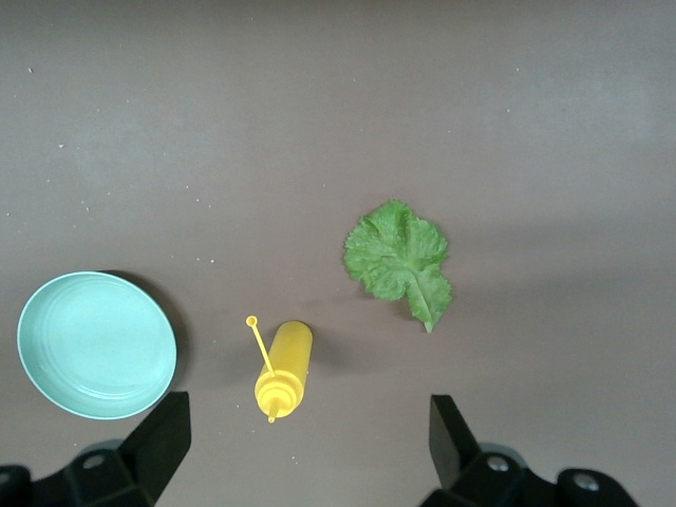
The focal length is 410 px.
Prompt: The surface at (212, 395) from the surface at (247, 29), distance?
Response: 459 millimetres

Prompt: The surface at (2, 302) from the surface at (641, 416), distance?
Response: 862 millimetres

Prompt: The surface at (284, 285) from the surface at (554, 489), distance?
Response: 437 millimetres

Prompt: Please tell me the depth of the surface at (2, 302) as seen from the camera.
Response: 524 millimetres

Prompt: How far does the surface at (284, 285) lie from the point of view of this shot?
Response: 518 millimetres

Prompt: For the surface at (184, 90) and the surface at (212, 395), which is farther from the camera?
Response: the surface at (212, 395)

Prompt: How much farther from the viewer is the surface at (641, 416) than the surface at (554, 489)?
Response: 451 millimetres

